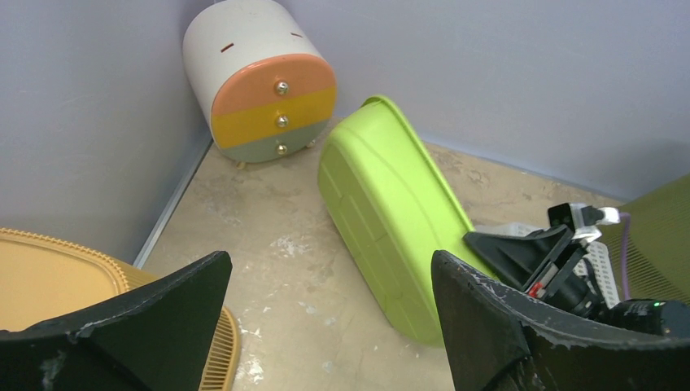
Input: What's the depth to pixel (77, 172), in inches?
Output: 17.5 in
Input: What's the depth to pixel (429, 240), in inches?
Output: 15.4 in
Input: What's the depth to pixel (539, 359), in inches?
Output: 2.6 in
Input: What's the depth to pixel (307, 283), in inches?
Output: 24.1 in
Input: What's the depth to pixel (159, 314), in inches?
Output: 3.5 in
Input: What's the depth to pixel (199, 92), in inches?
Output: 22.2 in
